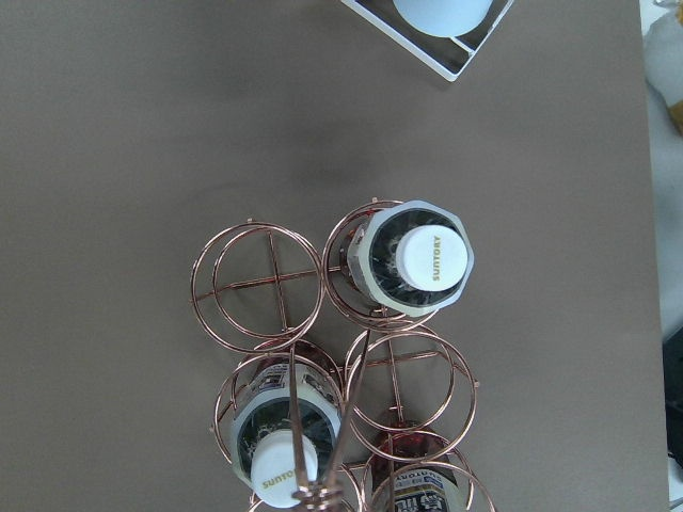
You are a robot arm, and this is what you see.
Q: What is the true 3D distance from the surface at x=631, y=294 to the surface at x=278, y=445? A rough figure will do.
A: 14in
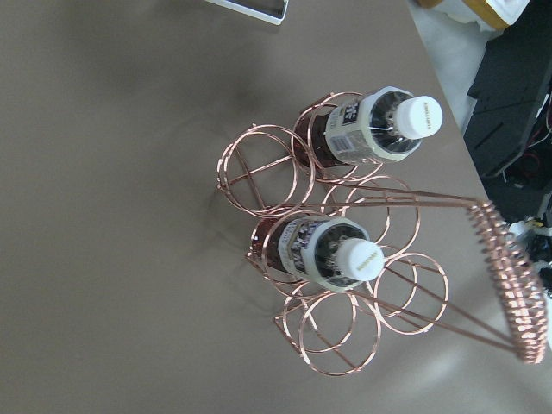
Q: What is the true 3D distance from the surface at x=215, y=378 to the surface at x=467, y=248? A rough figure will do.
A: 15in
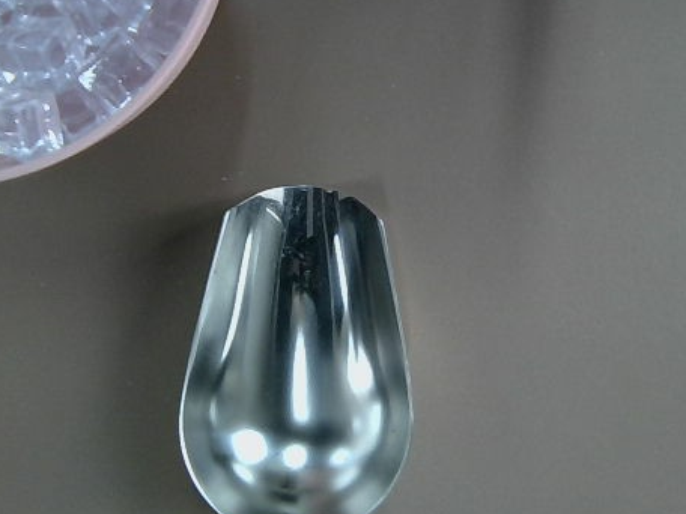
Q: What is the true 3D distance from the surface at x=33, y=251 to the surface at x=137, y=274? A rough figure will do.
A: 2in
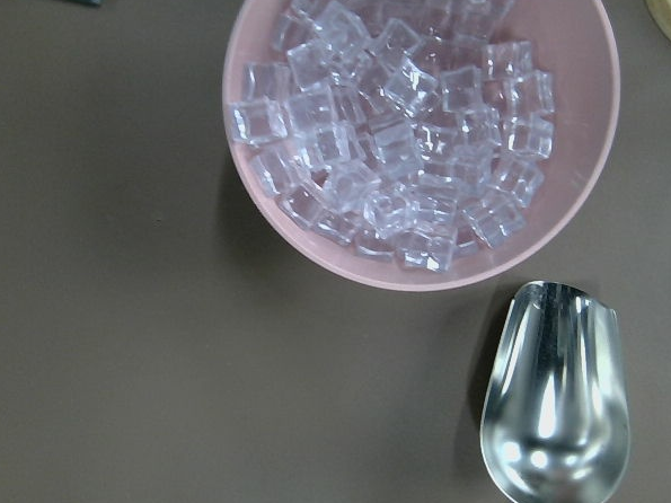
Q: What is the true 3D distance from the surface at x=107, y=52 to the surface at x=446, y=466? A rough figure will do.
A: 15in
